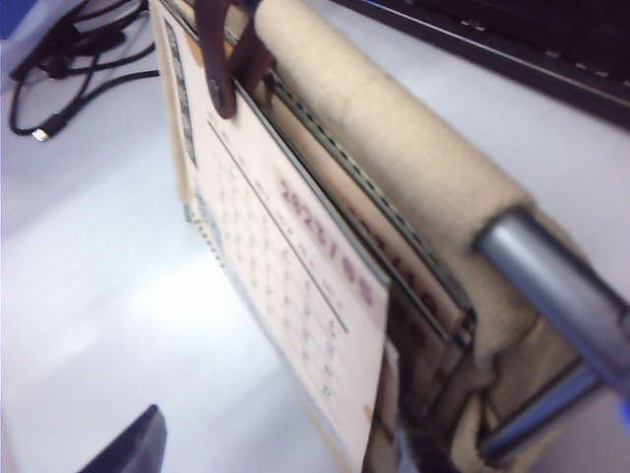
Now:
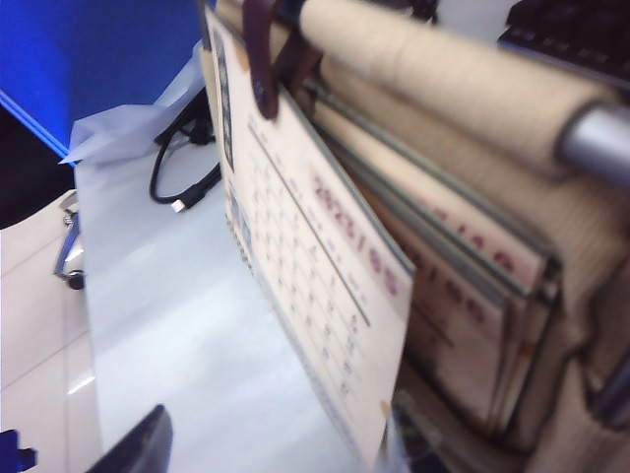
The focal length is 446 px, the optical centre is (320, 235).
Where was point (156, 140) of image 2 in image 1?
[11, 76]
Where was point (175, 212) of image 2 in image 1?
[38, 140]
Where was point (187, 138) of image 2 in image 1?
[45, 73]
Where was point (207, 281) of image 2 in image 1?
[74, 196]
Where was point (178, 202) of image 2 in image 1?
[39, 131]
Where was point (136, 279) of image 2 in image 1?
[2, 204]
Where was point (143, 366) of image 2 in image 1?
[17, 273]
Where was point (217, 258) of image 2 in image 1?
[82, 176]
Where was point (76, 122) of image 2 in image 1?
out of view
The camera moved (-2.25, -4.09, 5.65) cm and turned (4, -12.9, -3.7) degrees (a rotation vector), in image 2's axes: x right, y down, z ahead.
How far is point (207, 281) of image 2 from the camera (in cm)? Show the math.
Same point in image 1: (74, 196)
Lens distortion: small
With the camera's turn undone = (74, 196) rotated by (-4, 12.9, 3.7) degrees = (195, 218)
Shift in y = 218 - 281 = -63 px
Pixels from centre = 218 - 235 = -17 px
Depth = (focal length * move down - pixels from centre * move ahead) / shift = (446 * (-4.09) - (-17) * 5.65) / (-63) = (-1824.14 - (-96.05)) / (-63) = -1728.09 / (-63) = 27.4 cm
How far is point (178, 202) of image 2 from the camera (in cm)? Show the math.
Same point in image 1: (39, 131)
Lens distortion: small
With the camera's turn undone = (39, 131) rotated by (-4, 12.9, 3.7) degrees = (172, 159)
Shift in y = 159 - 202 = -43 px
Pixels from centre = 159 - 235 = -76 px
Depth = (focal length * move down - pixels from centre * move ahead) / shift = (446 * (-4.09) - (-76) * 5.65) / (-43) = (-1824.14 - (-429.4)) / (-43) = -1394.74 / (-43) = 32.4 cm
